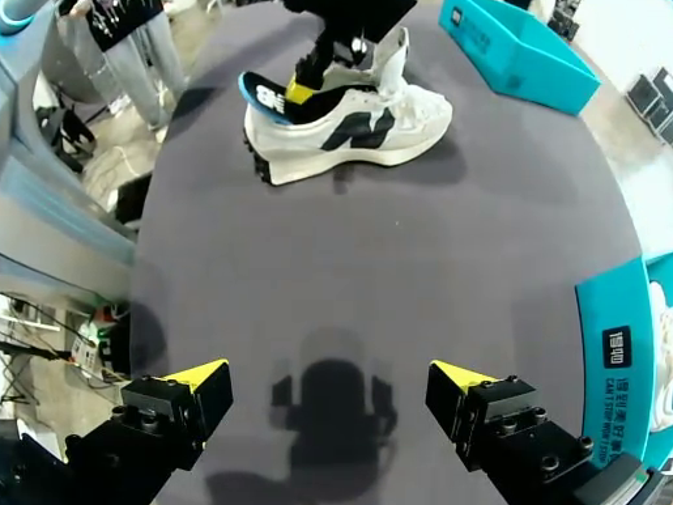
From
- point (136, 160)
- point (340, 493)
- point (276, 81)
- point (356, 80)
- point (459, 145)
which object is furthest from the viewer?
point (136, 160)

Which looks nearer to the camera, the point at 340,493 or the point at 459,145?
the point at 340,493

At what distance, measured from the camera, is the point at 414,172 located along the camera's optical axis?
1.174ft

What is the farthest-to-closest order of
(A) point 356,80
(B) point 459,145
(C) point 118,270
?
(C) point 118,270 → (B) point 459,145 → (A) point 356,80

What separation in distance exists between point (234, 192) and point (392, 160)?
0.217 meters

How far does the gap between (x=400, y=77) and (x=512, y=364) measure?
0.356m

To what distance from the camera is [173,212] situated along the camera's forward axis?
13.45 inches

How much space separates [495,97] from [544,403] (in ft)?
1.811

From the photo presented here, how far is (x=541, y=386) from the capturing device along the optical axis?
0.257 m

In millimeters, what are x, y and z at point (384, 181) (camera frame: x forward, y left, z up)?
(353, -64, 95)

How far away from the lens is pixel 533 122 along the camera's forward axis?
1.354ft

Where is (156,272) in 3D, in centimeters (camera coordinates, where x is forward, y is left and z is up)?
(31.2, 24.2, -2.5)

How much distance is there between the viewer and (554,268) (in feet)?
1.020

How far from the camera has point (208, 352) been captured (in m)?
0.280

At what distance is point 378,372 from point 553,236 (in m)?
0.334

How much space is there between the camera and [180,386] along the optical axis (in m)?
0.065

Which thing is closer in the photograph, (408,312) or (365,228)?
(408,312)

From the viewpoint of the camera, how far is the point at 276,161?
1.060ft

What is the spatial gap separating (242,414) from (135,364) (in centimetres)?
16.5

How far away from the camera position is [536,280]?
305 millimetres

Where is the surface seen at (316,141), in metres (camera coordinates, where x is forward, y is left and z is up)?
(0.294, 0.022, 0.125)

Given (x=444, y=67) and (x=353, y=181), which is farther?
(x=444, y=67)

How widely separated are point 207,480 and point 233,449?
69mm
